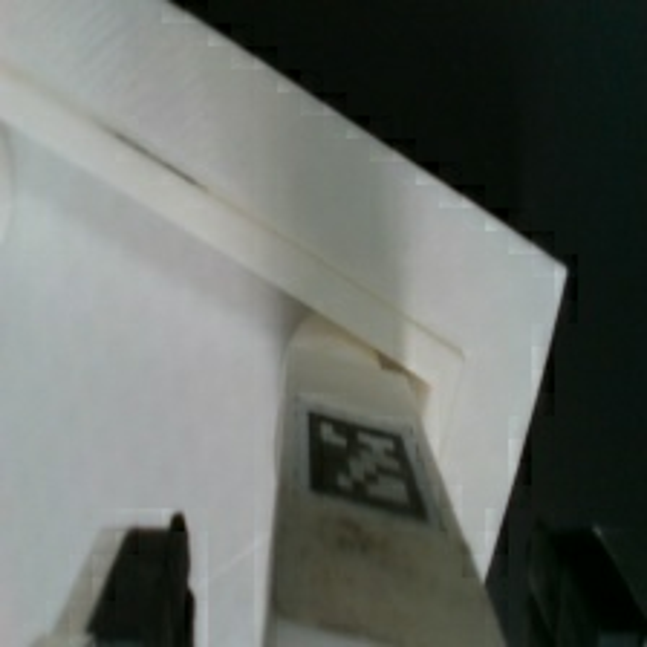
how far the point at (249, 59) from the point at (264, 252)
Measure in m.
0.026 m.
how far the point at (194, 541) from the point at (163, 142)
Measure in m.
0.077 m.
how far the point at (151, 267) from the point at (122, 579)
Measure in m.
0.075 m.
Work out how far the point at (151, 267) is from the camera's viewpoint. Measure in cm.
13.7 cm.
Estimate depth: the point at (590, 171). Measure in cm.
14.1 cm.
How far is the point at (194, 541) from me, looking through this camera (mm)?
149 mm.
